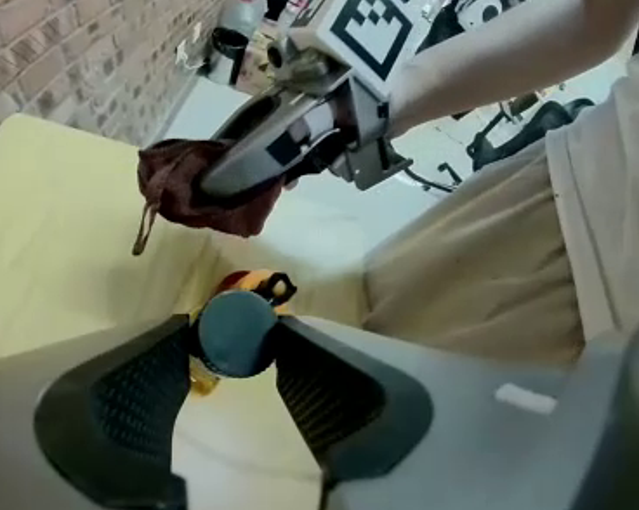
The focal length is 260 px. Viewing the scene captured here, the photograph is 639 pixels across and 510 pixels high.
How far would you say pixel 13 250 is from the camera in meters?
0.173

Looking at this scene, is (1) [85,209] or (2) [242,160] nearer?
(2) [242,160]

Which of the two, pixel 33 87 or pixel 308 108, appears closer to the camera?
pixel 308 108

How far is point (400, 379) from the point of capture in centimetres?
6.3

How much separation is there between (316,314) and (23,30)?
1.998 feet

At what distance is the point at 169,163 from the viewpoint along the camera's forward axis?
143 mm

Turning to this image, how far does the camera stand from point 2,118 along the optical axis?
16.9 cm

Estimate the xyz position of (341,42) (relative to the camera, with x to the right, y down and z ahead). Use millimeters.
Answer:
(21, -119, 125)

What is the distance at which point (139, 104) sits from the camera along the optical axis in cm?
66.6

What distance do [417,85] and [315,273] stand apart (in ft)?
0.813

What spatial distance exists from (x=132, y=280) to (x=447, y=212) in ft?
1.273

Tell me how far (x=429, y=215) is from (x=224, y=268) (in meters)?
0.277

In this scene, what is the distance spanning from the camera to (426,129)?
7.514ft

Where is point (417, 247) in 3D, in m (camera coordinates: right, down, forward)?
(0.125, -0.007, 0.351)

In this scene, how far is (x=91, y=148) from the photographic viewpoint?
0.821 feet

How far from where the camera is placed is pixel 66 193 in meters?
0.222

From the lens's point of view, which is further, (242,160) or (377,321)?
(377,321)

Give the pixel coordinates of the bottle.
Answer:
(235,326)
